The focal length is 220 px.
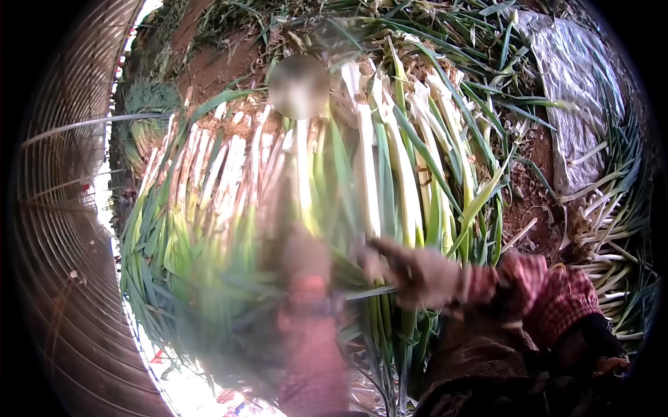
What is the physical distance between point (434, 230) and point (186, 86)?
2897 mm

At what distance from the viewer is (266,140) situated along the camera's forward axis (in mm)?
523

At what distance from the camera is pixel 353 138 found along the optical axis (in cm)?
46.2

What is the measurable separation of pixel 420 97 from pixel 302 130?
0.287 metres

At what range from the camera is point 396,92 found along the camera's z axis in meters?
0.454

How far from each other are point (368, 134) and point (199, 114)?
0.489 meters

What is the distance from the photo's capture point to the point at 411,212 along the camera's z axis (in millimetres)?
406

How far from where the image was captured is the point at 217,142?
547mm

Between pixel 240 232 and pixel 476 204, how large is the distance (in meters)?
0.542

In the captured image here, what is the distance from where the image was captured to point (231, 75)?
1341mm

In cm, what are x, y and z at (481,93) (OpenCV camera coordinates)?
(61.6, -50.5, 65.3)

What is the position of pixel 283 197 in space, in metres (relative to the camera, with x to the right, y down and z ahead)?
(-0.118, -0.026, 0.499)

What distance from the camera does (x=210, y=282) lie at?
47.1 centimetres

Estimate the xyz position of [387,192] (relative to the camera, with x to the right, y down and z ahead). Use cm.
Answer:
(10.6, -3.2, 42.1)

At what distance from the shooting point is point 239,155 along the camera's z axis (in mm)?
530

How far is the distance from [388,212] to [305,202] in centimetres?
16.6

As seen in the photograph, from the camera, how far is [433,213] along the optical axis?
0.429 m
